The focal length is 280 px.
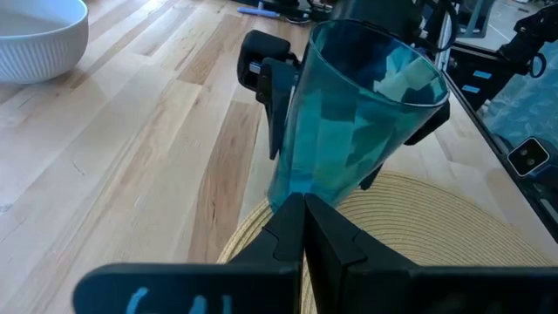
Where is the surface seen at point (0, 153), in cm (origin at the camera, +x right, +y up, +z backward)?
(-26.1, 0.6, -26.0)

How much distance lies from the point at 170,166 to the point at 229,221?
0.089 metres

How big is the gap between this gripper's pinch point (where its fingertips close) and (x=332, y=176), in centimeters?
8.8

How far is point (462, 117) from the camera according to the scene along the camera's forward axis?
49.8cm

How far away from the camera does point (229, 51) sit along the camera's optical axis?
19.27 inches

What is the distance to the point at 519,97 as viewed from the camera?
2351 mm

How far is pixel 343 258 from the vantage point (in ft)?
0.201

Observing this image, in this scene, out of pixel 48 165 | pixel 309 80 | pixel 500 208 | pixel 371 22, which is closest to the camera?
pixel 309 80

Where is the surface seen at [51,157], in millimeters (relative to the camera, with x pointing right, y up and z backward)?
(-221, 2, -267)

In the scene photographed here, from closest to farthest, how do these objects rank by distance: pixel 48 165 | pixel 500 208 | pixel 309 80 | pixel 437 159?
pixel 309 80, pixel 48 165, pixel 500 208, pixel 437 159

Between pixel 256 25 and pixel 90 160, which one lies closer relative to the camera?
pixel 90 160

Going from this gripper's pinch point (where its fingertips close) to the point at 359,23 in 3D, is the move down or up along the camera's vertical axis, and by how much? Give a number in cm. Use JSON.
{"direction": "up", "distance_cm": 10.7}

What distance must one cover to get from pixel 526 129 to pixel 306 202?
3023 millimetres

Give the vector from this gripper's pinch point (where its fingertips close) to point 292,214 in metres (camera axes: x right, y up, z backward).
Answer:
(-0.007, 0.003, 0.025)

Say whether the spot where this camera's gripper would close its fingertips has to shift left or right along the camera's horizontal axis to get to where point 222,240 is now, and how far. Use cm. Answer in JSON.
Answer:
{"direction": "left", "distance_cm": 6.1}

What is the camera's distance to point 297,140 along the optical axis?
0.627ft

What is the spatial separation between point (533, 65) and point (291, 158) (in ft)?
2.932

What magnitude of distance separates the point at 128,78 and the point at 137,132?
112 millimetres

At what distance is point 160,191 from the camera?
0.267m

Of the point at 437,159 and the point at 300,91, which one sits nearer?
the point at 300,91

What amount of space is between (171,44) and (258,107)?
0.675 ft

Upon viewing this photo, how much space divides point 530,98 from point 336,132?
293.6 centimetres

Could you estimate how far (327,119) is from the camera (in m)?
0.164

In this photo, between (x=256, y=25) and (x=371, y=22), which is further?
(x=256, y=25)

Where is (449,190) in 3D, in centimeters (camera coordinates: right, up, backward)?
(21.1, -3.9, -35.2)

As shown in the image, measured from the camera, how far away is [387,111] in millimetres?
143

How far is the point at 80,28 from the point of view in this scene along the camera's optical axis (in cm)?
31.8
